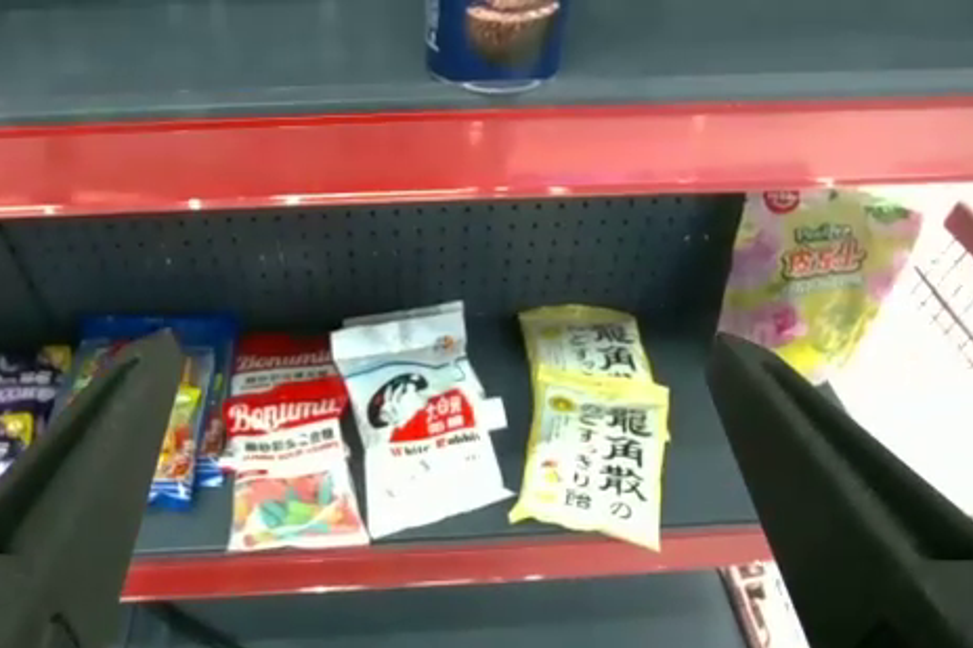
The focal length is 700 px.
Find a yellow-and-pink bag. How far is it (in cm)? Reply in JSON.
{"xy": [812, 263], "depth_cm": 69.5}
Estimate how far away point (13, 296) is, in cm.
77.8
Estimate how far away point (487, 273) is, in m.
0.784
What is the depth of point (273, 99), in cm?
31.7
